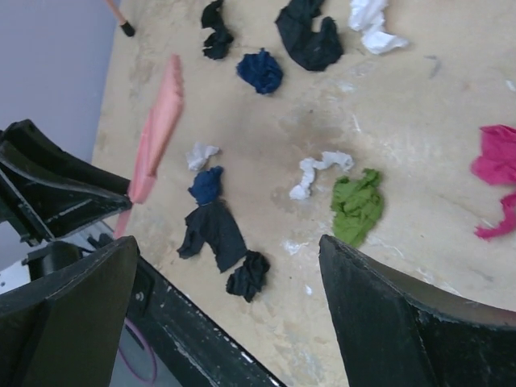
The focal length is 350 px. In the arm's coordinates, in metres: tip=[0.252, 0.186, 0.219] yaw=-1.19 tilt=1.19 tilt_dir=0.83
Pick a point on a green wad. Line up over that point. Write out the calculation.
Green wad: at (357, 205)
Going straight down, the gripper lands at: (409, 260)
Offset right in the picture ≈ -0.033 m
Offset up in the picture ≈ 0.047 m
Picture right, in the arm's axes = (cos(yaw), sin(yaw)) = (cos(-1.19), sin(-1.19)) = (0.372, -0.928)
Picture up, in the arm's axes = (-sin(yaw), cos(yaw)) = (0.928, 0.372)
Move = offset right × picture right + offset up × picture up = -0.033 × (0.372, -0.928) + 0.047 × (0.928, 0.372) = (0.031, 0.048) m
Target = tip + move = (0.252, 0.186) + (0.031, 0.048) = (0.283, 0.234) m
Distance to move = √(0.031² + 0.048²) = 0.057 m
Lined up already (within 0.02 m)? 0.057 ≥ 0.02, so no
